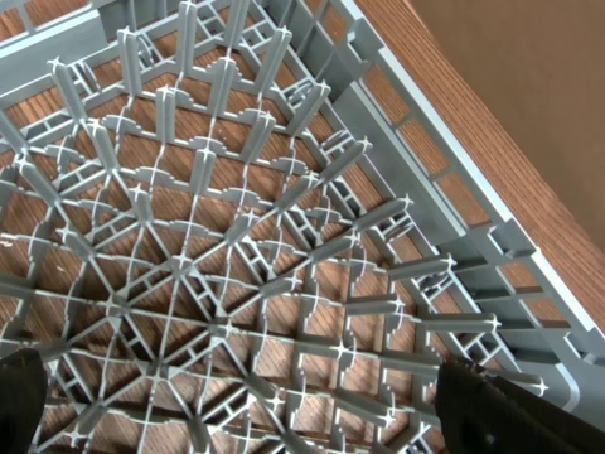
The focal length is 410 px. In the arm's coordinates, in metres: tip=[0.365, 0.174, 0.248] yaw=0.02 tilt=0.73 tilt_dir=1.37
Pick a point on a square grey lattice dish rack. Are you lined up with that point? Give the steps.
Square grey lattice dish rack: pixel (340, 231)
Spot straight below the gripper: (180, 343)
Offset right in the image ≈ 0.141 m
Offset up in the image ≈ 0.100 m
Image right, in the arm's axes = (cos(yaw), sin(yaw)) = (cos(0.02), sin(0.02)) = (1.000, 0.020)
Image up, in the arm's axes = (-sin(yaw), cos(yaw)) = (-0.020, 1.000)
Move = offset right · image right + offset up · image up = 0.141 · (1.000, 0.020) + 0.100 · (-0.020, 1.000) = (0.139, 0.103) m
New position = tip + move = (0.365, 0.174) + (0.139, 0.103) = (0.504, 0.277) m
Length of the move = √(0.139² + 0.103²) = 0.173 m
Lined up (within 0.02 m)? 0.173 ≥ 0.02, so no
